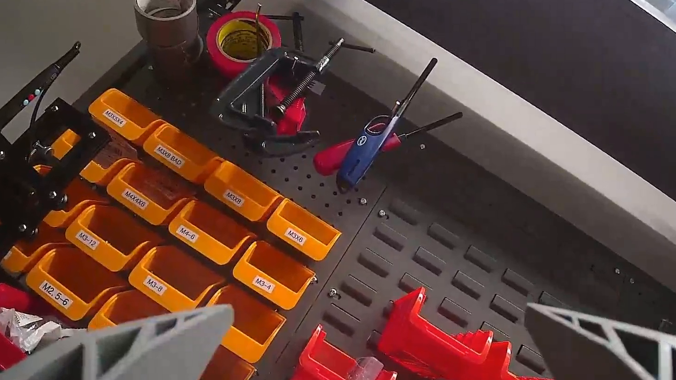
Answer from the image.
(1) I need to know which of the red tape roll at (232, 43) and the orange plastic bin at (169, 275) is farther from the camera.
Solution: The red tape roll
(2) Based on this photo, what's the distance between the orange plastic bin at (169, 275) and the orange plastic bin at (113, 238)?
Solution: 9cm
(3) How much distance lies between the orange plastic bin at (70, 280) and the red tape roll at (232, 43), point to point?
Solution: 42cm
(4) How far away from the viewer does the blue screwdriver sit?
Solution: 64cm
